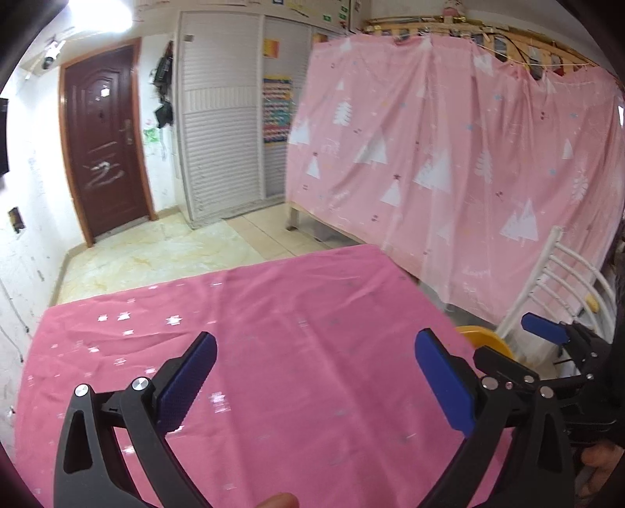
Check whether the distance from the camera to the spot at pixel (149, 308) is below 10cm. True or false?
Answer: False
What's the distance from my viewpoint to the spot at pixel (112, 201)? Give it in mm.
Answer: Approximately 1756mm
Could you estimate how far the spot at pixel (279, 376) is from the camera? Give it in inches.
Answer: Approximately 7.5in
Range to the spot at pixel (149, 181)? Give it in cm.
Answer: Approximately 193.0cm
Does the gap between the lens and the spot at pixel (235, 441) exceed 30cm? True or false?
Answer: False
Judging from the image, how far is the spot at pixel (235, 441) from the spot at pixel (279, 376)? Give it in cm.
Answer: Approximately 7.1cm
